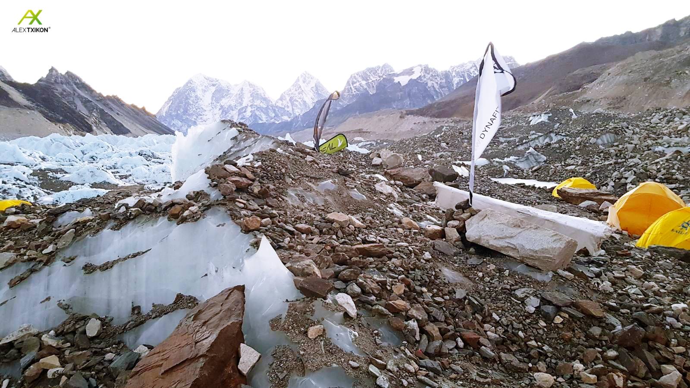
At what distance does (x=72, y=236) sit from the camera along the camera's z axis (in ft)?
9.18

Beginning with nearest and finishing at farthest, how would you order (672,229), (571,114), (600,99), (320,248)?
(320,248), (672,229), (571,114), (600,99)

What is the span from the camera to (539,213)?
400 centimetres

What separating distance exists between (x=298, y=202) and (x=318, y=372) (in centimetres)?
225

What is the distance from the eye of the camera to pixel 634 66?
23.2 metres

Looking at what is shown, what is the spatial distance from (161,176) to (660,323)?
19146mm

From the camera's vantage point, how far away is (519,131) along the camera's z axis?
1400 centimetres

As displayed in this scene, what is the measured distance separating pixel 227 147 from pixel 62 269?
4395mm

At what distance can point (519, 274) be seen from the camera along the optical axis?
2.77 meters

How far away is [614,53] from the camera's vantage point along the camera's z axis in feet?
140

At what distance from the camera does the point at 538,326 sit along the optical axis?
7.47 feet

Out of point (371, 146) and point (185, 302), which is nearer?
point (185, 302)

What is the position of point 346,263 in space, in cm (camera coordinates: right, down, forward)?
(2, 58, 253)

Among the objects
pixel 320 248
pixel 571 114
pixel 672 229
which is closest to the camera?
pixel 320 248

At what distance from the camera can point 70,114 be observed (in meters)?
39.7

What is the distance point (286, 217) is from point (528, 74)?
5622 centimetres

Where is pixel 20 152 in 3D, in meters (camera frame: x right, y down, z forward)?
(-18.04, -2.31, 16.81)

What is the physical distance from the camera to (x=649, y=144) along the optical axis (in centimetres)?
831

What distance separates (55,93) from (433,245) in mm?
58770

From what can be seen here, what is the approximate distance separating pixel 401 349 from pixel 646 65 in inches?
1217

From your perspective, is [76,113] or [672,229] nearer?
[672,229]

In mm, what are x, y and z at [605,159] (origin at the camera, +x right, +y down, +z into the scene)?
(7511, -1002, 8742)

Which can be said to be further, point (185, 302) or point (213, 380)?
point (185, 302)
